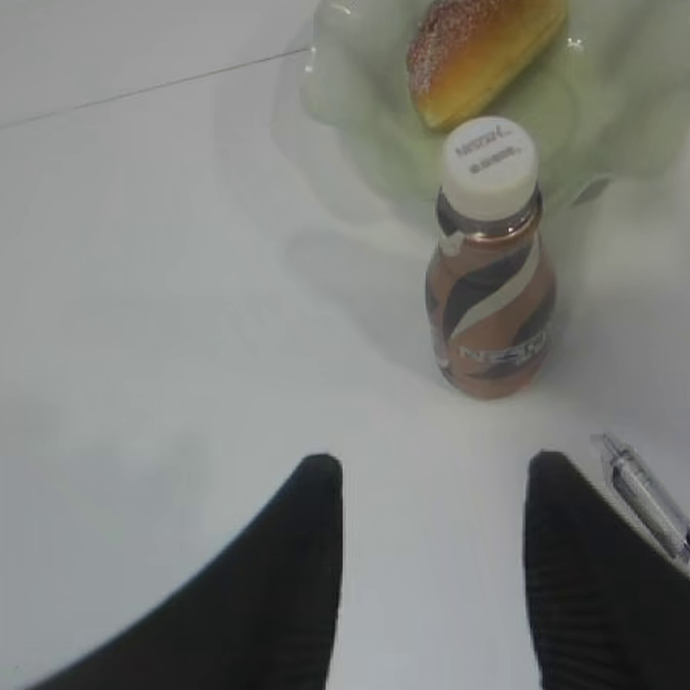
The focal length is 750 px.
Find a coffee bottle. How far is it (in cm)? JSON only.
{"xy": [490, 275], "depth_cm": 28.0}
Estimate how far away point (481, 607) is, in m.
0.337
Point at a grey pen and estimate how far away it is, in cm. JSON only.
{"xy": [630, 480], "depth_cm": 34.6}
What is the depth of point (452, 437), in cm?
37.2
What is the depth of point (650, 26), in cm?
42.4
